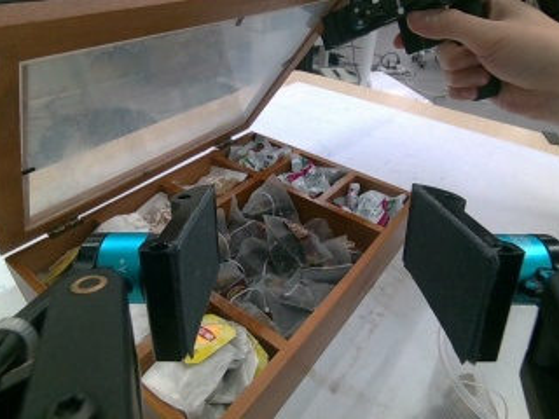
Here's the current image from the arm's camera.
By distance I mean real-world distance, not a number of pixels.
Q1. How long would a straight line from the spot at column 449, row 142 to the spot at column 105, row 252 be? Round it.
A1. Somewhere around 0.55 meters.

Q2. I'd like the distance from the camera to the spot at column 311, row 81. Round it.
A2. Around 0.75 meters.

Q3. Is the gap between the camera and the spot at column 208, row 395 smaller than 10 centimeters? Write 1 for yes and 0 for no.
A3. 0

